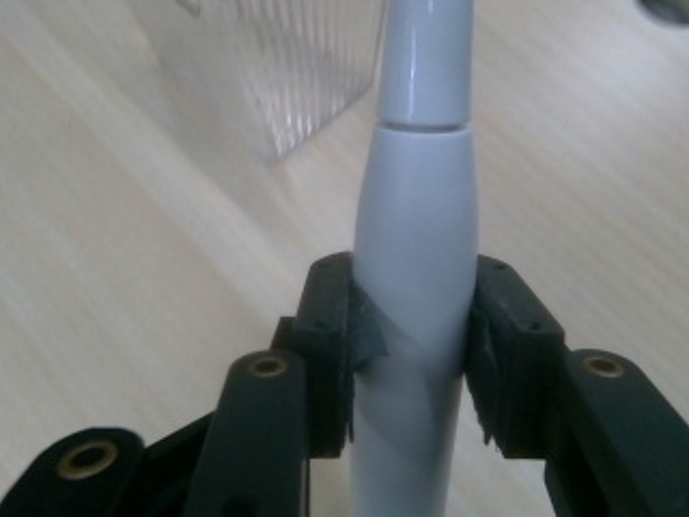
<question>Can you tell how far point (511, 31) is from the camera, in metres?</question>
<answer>0.278 m.</answer>
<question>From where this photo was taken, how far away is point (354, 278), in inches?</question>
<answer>3.6 in.</answer>
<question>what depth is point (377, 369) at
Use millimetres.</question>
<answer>91 mm.</answer>
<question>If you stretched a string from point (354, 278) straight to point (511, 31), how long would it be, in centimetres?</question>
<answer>25.4 cm.</answer>
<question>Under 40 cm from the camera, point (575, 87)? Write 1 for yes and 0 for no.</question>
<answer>1</answer>
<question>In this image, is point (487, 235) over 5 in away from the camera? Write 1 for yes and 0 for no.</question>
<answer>1</answer>
